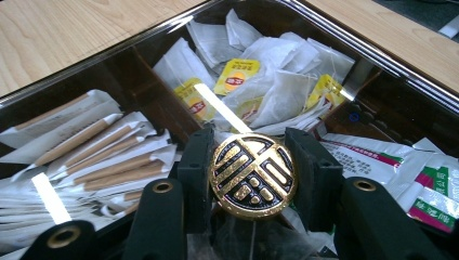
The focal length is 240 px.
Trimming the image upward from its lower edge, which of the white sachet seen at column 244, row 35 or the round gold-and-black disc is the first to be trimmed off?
the round gold-and-black disc
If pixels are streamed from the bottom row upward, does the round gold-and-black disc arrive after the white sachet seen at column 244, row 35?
no
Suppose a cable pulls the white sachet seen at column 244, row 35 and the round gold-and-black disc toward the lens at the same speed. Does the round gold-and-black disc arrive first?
yes
